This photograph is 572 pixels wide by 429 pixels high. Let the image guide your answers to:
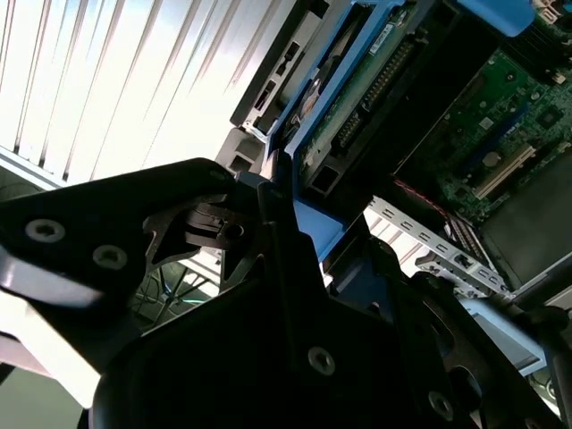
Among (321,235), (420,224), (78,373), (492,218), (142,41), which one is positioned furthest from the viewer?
(492,218)

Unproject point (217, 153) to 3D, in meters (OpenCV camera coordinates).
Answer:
(-0.097, -0.085, 0.507)

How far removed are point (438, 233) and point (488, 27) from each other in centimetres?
26.0

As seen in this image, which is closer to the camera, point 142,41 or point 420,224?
point 420,224

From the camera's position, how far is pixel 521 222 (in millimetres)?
428

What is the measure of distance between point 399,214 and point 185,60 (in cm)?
32.6

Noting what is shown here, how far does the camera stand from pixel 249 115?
29.9cm

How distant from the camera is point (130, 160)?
1.738 feet

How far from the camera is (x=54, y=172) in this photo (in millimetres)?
554

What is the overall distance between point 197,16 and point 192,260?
378mm

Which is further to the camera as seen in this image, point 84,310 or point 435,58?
point 435,58

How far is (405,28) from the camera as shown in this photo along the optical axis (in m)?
0.109

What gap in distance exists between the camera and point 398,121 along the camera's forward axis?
11.6 centimetres

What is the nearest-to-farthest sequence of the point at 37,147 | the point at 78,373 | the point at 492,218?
the point at 78,373 < the point at 492,218 < the point at 37,147

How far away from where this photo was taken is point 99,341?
0.066 m

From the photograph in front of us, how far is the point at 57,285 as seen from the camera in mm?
64

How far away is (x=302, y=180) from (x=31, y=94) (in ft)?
1.738

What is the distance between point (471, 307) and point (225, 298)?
57.5cm

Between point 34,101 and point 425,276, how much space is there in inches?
22.78

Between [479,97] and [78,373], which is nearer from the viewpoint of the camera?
[78,373]

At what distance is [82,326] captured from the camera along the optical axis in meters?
0.066

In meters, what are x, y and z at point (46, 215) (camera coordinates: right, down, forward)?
(-0.048, 0.001, 0.071)

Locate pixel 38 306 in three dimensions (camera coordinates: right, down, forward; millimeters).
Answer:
(-46, 18, 66)
